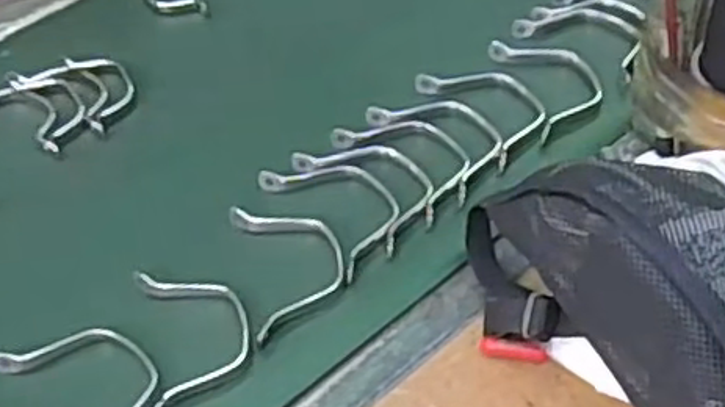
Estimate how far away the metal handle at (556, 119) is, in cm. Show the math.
Edge pixels: (492, 41), (548, 141)
Real size ≈ 10.0 cm
Size in the image = √((548 − 492)² + (141 − 41)²) = 115 px
Focal length ≈ 940 px
Depth = focal length × real size ÷ size in the image = 940 × 10.0 ÷ 115 = 81.7 cm
